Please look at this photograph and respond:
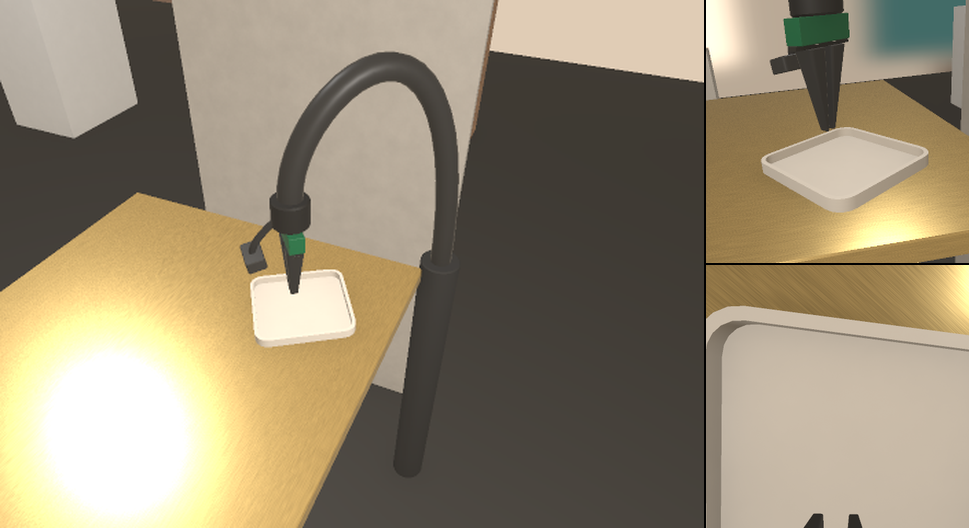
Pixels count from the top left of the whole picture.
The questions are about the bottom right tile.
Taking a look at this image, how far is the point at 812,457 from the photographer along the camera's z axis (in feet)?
0.48

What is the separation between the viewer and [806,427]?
144mm

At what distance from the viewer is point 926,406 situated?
13.4 cm

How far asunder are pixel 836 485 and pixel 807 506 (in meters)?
0.03

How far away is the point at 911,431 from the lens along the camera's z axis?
13.8 centimetres

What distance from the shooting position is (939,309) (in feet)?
0.42

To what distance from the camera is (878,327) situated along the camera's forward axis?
0.380 feet

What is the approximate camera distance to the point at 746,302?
13.9 centimetres

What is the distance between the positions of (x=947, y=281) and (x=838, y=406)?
0.09m

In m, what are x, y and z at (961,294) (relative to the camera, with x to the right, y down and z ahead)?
(0.068, -0.056, 0.125)

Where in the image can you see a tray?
(863, 439)

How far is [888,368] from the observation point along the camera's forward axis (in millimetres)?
133

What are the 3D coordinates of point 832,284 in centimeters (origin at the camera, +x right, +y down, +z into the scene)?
(-0.2, -6.1, 13.2)
